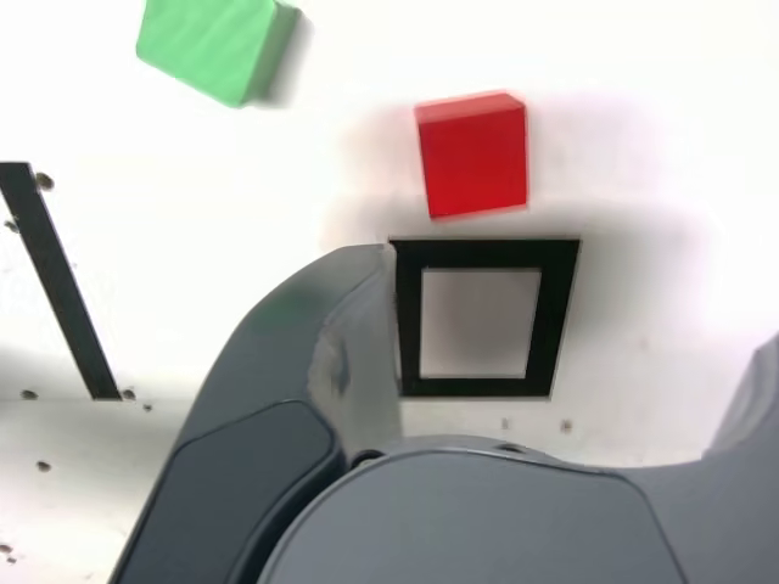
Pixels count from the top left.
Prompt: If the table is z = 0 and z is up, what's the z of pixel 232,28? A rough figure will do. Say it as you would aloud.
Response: Four centimetres.

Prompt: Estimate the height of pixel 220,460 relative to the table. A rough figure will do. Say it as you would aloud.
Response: Eighteen centimetres.

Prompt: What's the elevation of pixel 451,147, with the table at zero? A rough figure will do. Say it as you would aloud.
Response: Four centimetres.

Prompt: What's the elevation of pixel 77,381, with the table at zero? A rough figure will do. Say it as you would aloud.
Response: Zero centimetres.

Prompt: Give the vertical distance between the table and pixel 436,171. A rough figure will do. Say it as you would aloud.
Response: Four centimetres.

